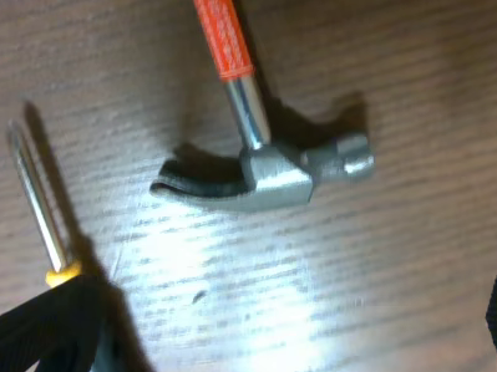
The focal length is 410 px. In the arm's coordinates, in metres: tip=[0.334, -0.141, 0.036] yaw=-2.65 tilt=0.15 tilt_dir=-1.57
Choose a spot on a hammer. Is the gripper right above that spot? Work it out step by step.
Hammer: pixel (284, 169)
Spot straight below the gripper: (283, 220)
Error right in the picture ≈ 0.000 m
Error up in the picture ≈ 0.024 m
Picture right, in the arm's axes = (cos(yaw), sin(yaw)) = (cos(-2.65), sin(-2.65)) = (-0.882, -0.472)
Picture up, in the arm's axes = (-sin(yaw), cos(yaw)) = (0.472, -0.882)
Move = error right · picture right + error up · picture up = 0.000 · (-0.882, -0.472) + 0.024 · (0.472, -0.882) = (0.011, -0.021) m
Target = tip + move = (0.334, -0.141) + (0.011, -0.021) = (0.345, -0.162) m
Length of the move = √(0.011² + (-0.021)²) = 0.024 m
Lined up (within 0.02 m)? 0.024 ≥ 0.02, so no
